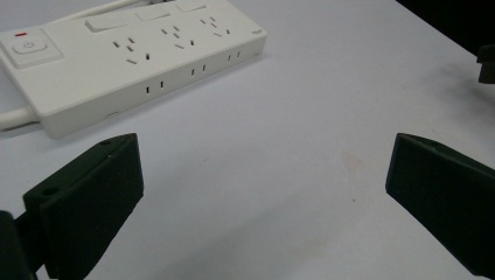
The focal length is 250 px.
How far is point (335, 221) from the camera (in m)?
0.187
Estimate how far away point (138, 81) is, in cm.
18.6
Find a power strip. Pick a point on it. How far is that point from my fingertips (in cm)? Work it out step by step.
Where the fingertips would meet: pixel (270, 144), depth ≈ 11.2 cm
Power strip: pixel (125, 55), depth ≈ 19.6 cm
Ahead = object depth - fingertip depth = 19.6 - 11.2 = 8.4 cm
Right of the fingertips ≈ -10.5 cm
Down from the fingertips ≈ -6.8 cm
Total distance = √(ahead² + right² + down²) = √(8.4² + (-10.5)² + (-6.8)²) = 15.1 cm
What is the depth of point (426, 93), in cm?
33.1
